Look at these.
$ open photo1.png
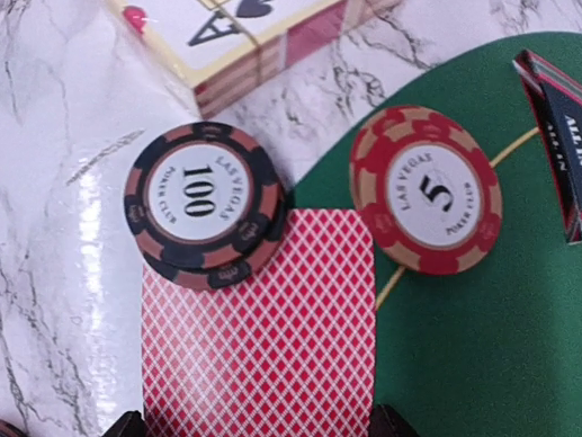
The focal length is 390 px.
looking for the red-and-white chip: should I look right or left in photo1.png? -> right
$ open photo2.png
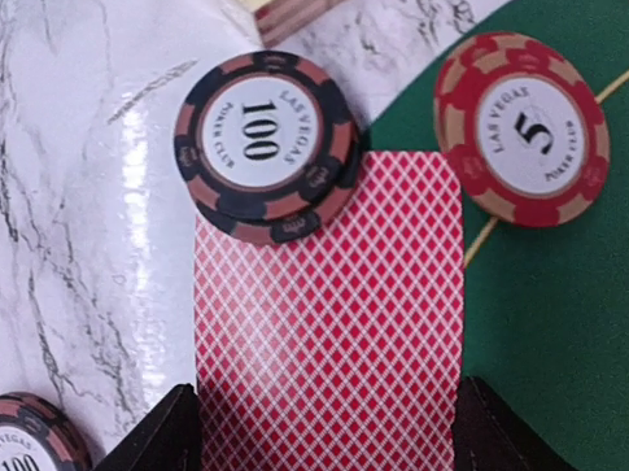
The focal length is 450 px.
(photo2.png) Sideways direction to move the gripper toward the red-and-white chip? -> right
